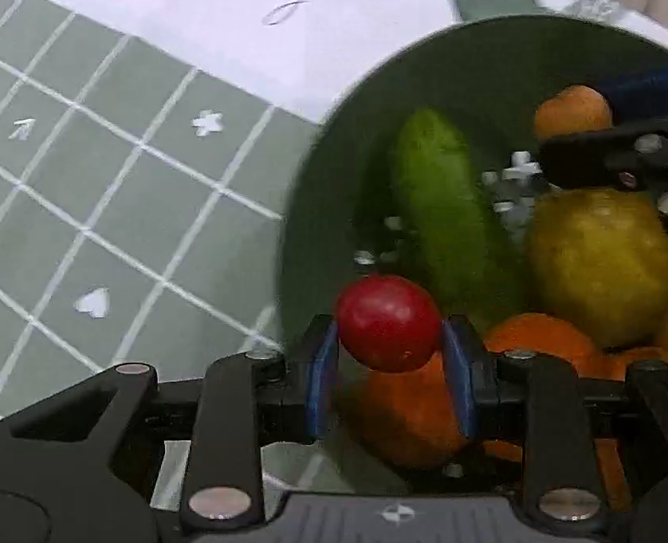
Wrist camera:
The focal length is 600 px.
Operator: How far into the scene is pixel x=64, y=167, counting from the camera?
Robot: Close to 0.265 m.
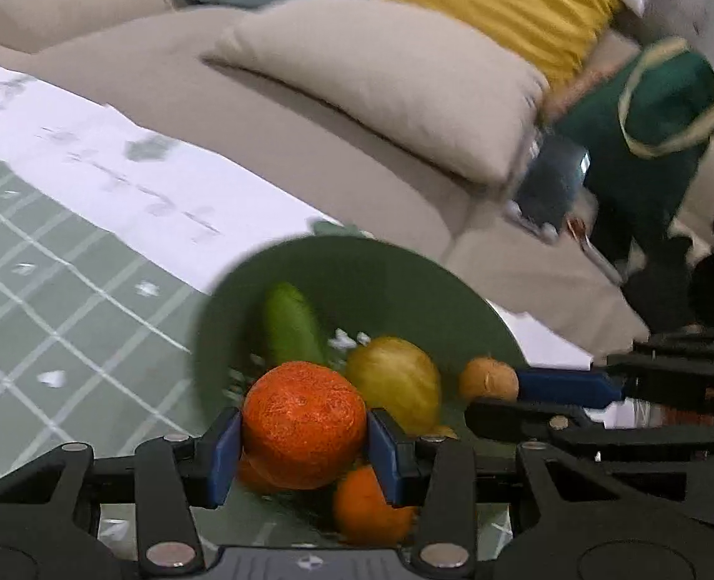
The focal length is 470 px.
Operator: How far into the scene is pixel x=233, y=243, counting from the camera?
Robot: Close to 0.367 m.
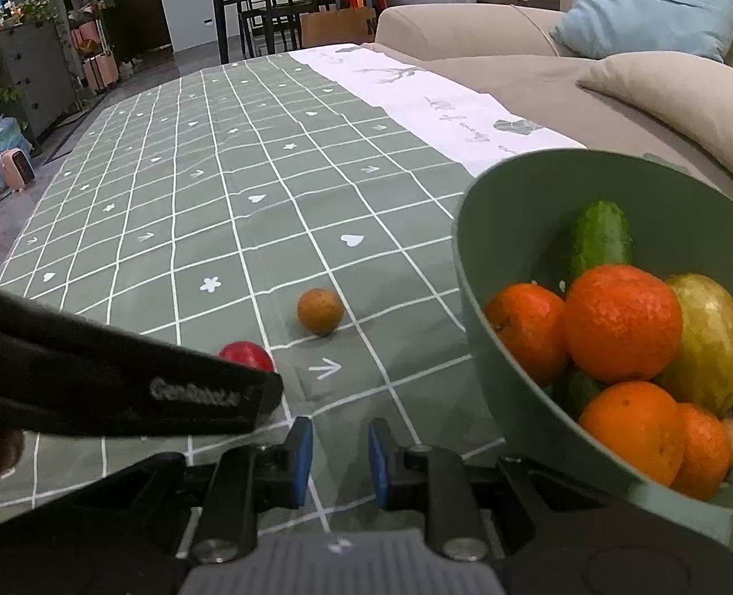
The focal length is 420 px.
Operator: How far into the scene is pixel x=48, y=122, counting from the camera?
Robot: Close to 2.196 m.
